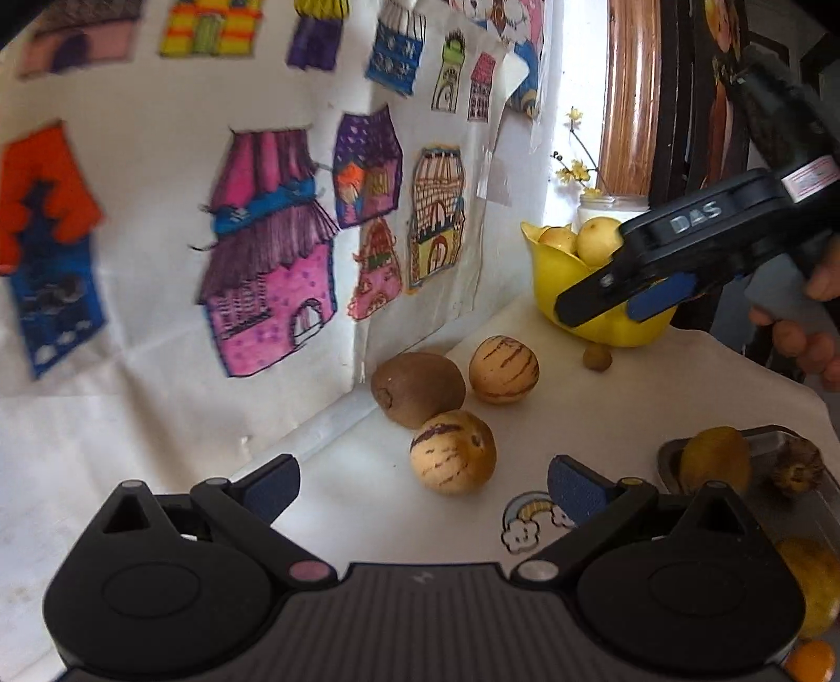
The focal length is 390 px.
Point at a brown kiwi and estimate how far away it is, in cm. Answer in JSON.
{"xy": [412, 387], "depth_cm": 24.3}
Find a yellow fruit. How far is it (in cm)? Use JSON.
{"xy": [715, 453], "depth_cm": 18.5}
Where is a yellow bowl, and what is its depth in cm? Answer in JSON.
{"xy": [558, 270], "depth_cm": 36.4}
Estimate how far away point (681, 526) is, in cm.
6.4
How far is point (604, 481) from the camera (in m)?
0.102
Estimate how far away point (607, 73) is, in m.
0.369
